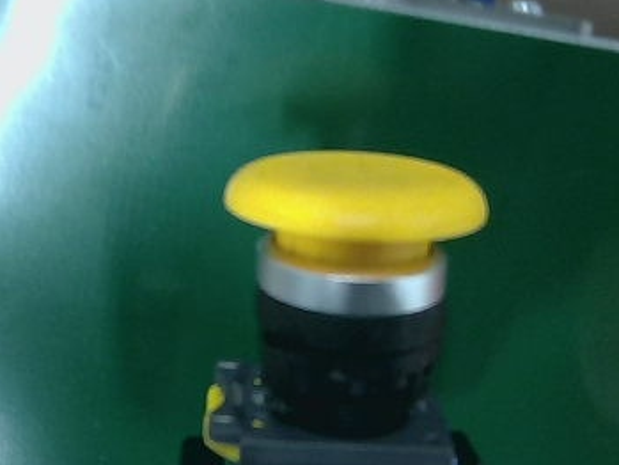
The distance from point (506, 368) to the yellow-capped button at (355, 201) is 74 mm.
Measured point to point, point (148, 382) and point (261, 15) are 78 mm apart.
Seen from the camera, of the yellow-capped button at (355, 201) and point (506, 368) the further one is point (506, 368).
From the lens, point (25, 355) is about 166 mm away.
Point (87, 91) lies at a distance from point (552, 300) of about 104 mm.
